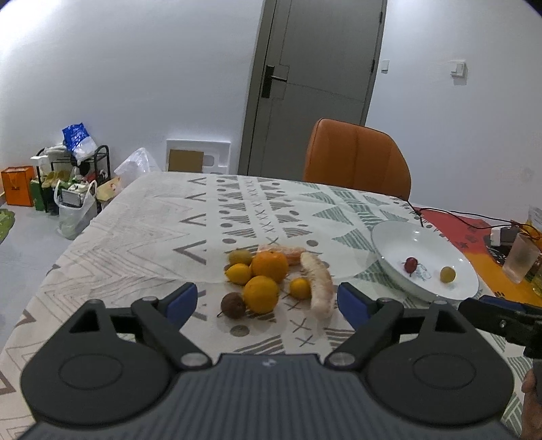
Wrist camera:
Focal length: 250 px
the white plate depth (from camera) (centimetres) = 39.0
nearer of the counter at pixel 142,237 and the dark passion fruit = dark passion fruit
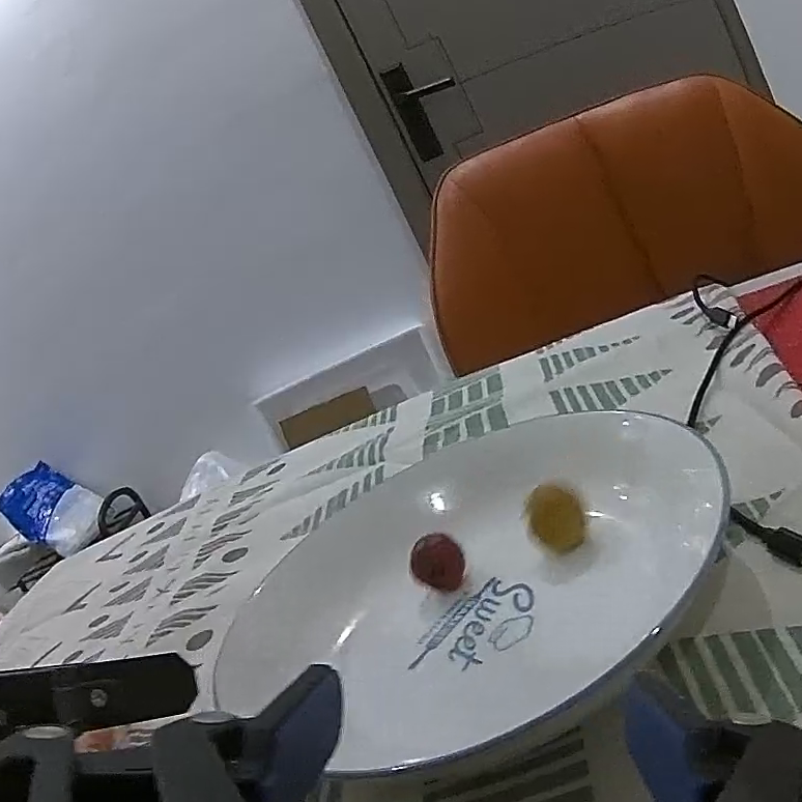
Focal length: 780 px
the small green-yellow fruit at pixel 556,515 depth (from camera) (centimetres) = 30.7
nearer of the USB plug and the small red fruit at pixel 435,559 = USB plug
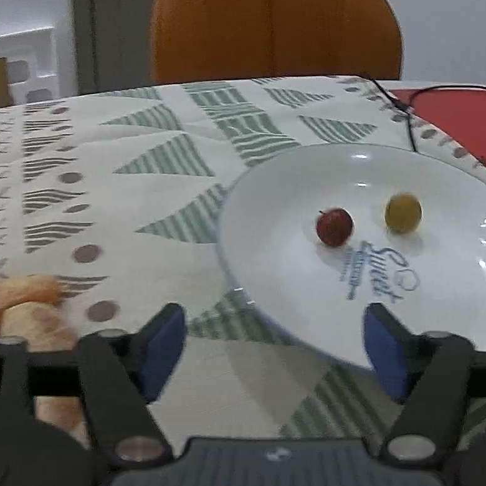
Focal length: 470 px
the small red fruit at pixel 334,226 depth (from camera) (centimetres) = 28.2
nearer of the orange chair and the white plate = white plate
